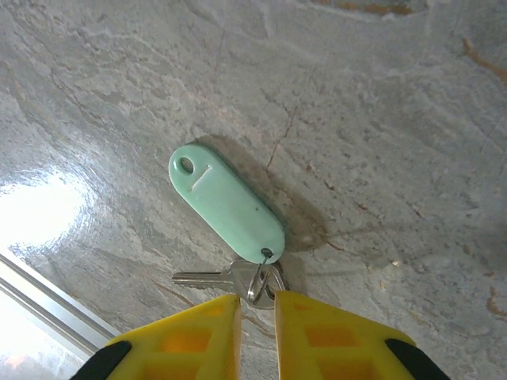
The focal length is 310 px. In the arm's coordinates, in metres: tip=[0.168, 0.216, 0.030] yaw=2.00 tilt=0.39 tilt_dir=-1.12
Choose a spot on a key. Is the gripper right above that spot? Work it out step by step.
Key: pixel (233, 280)
Where the gripper would land: (277, 270)
Gap right in the picture ≈ -0.017 m
Gap up in the picture ≈ -0.012 m
Picture right, in the arm's axes = (cos(yaw), sin(yaw)) = (cos(2.00), sin(2.00)) = (-0.416, 0.909)
Picture up, in the arm's axes = (-sin(yaw), cos(yaw)) = (-0.909, -0.416)
Move = gap right × picture right + gap up × picture up = -0.017 × (-0.416, 0.909) + (-0.012) × (-0.909, -0.416) = (0.018, -0.010) m
Goal = tip + move = (0.168, 0.216) + (0.018, -0.010) = (0.186, 0.206) m
Length of the move = √(0.018² + (-0.010)²) = 0.021 m
Lined up (within 0.02 m)? 0.021 ≥ 0.02, so no
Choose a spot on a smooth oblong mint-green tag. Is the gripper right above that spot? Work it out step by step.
Smooth oblong mint-green tag: pixel (203, 178)
Where the gripper would land: (277, 270)
Gap right in the picture ≈ -0.025 m
Gap up in the picture ≈ 0.031 m
Picture right, in the arm's axes = (cos(yaw), sin(yaw)) = (cos(2.00), sin(2.00)) = (-0.416, 0.909)
Picture up, in the arm's axes = (-sin(yaw), cos(yaw)) = (-0.909, -0.416)
Move = gap right × picture right + gap up × picture up = -0.025 × (-0.416, 0.909) + 0.031 × (-0.909, -0.416) = (-0.018, -0.036) m
Goal = tip + move = (0.168, 0.216) + (-0.018, -0.036) = (0.150, 0.180) m
Length of the move = √((-0.018)² + (-0.036)²) = 0.040 m
Lined up (within 0.02 m)? 0.040 ≥ 0.02, so no
